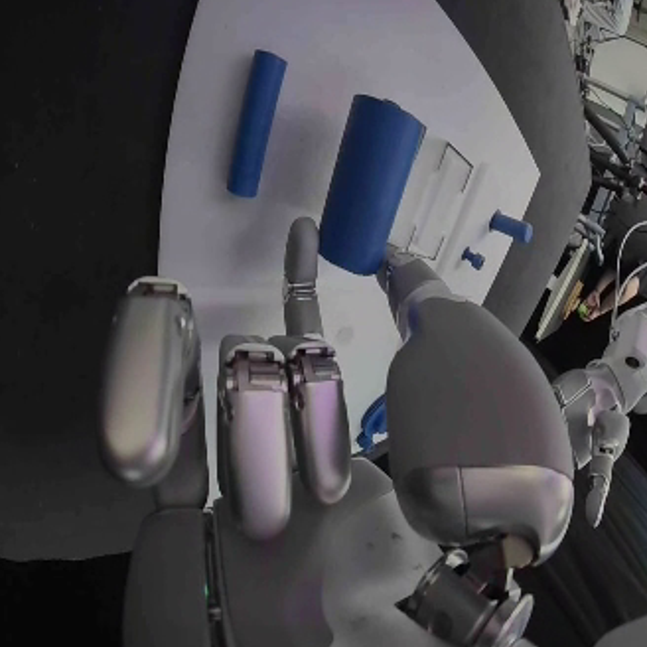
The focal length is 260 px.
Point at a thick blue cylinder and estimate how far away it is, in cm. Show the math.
Position in the image: (265, 83)
Edge pixels: (238, 196), (271, 53)
Apparent span = √((271 − 238)² + (196 − 53)²) = 147 px
Real span ≈ 5.0 cm
Depth = focal length × real span ÷ apparent span = 260 × 5.0 ÷ 147 = 8.8 cm
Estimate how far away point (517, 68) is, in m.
0.18
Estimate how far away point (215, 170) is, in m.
0.10
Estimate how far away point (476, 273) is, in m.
0.29
